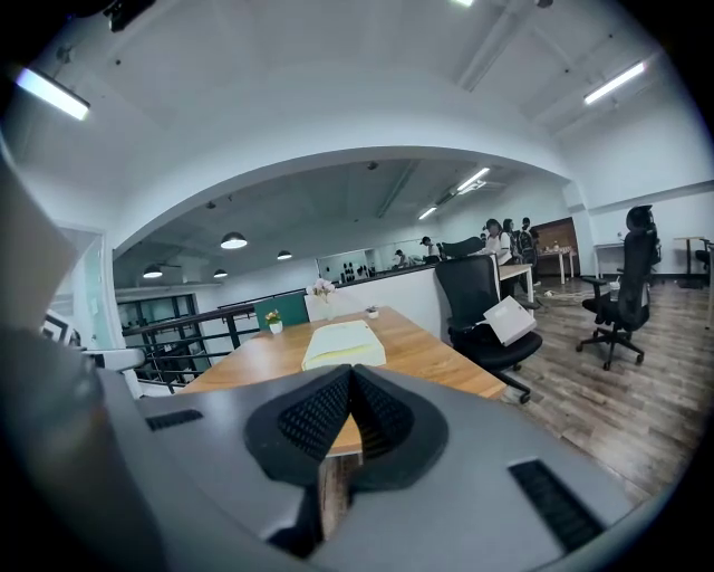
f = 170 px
Please report the distance between the lens and point (x=250, y=269).
(1) 5.68 meters
(2) 3.29 meters
Answer:
1
please estimate depth for point (x=417, y=170)
(1) 3.70 meters
(2) 1.91 meters
Answer:
1
How far does point (x=422, y=131) lie from the point of view of this shot?
(1) 0.83 meters
(2) 3.39 meters
(3) 2.12 meters
(4) 1.33 meters
Answer:
4
Work out how far point (x=354, y=161) is from the camera's viewpoint.
(1) 2.96 meters
(2) 1.45 meters
(3) 0.71 meters
(4) 6.06 meters
Answer:
2
Note to self: check how much farther point (x=339, y=130) is from the camera than point (x=411, y=368).
(1) 0.43 meters
(2) 0.83 meters
Answer:
2
distance camera point (x=474, y=344)
(1) 1.69 meters
(2) 3.07 meters
(3) 0.93 meters
Answer:
3
